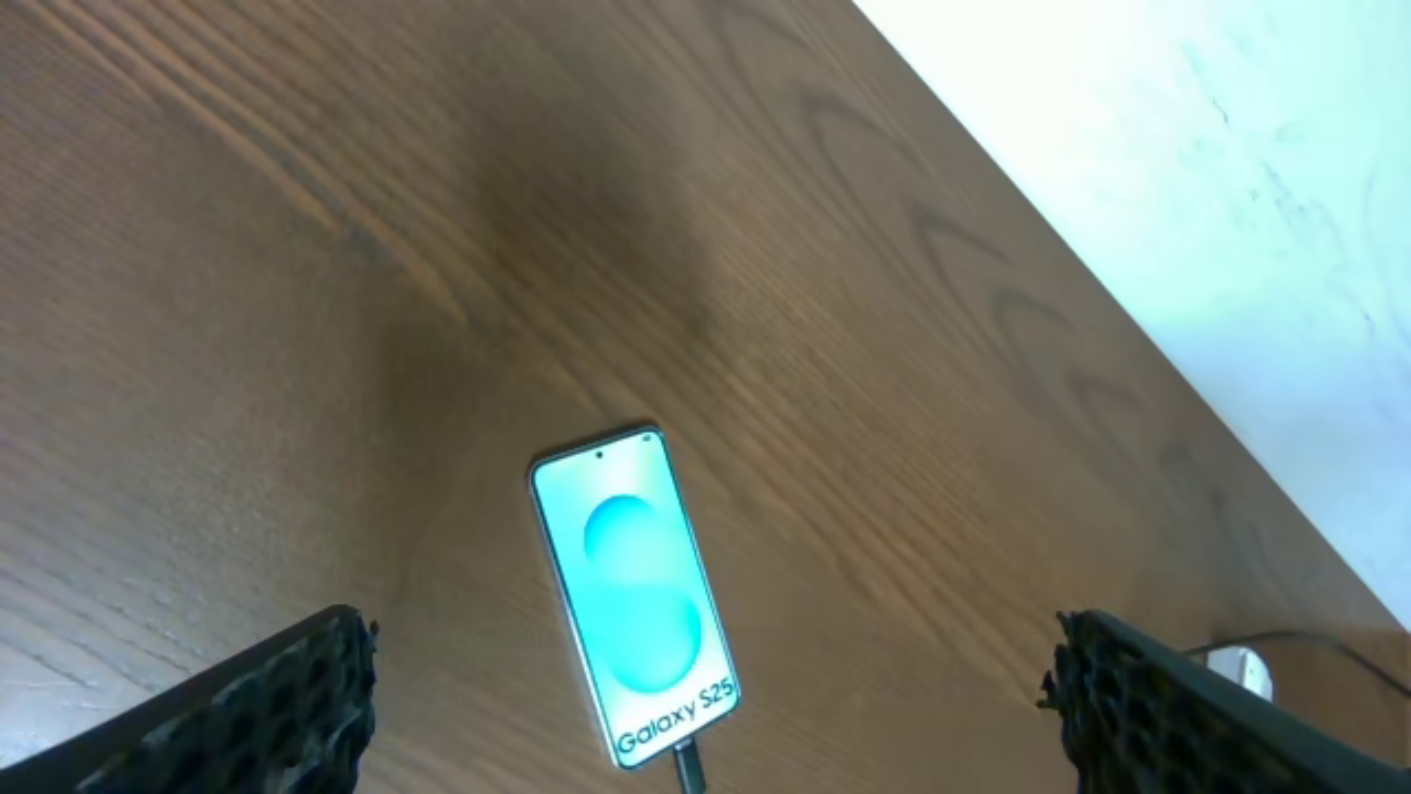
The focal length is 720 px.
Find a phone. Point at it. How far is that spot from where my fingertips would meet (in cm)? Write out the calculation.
Where the fingertips would meet: pixel (704, 652), depth ≈ 9.5 cm
Phone: pixel (633, 587), depth ≈ 33.5 cm
Ahead = object depth - fingertip depth = 33.5 - 9.5 = 24.0 cm
Right of the fingertips ≈ -3.5 cm
Down from the fingertips ≈ 5.5 cm
Total distance = sqrt(ahead^2 + right^2 + down^2) = sqrt(24.0^2 + (-3.5)^2 + 5.5^2) = 24.9 cm
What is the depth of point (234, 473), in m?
0.266
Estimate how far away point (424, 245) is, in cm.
31.5
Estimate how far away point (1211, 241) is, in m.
0.536
